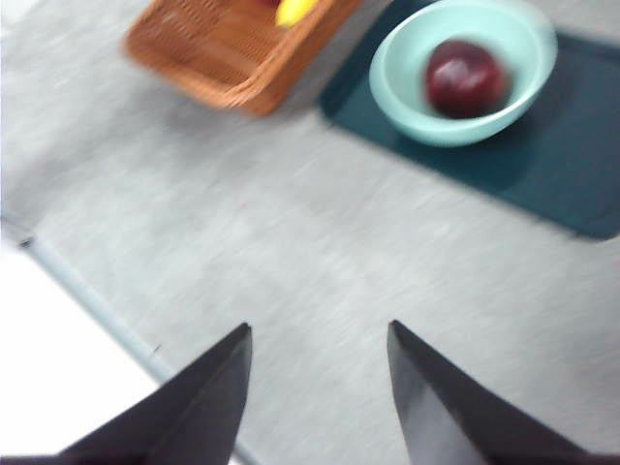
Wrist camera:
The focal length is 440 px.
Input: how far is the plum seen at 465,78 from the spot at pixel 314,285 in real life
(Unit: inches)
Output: Somewhere around 7.4 inches.
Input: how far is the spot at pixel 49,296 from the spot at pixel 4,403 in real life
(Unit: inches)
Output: Somewhere around 3.9 inches.
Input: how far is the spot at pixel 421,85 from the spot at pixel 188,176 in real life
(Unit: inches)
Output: Somewhere around 9.2 inches.
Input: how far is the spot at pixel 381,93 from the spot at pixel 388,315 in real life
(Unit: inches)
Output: Somewhere around 6.8 inches.
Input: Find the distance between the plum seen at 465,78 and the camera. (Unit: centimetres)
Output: Close to 31.4 centimetres.
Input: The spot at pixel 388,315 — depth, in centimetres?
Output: About 31.7 centimetres.
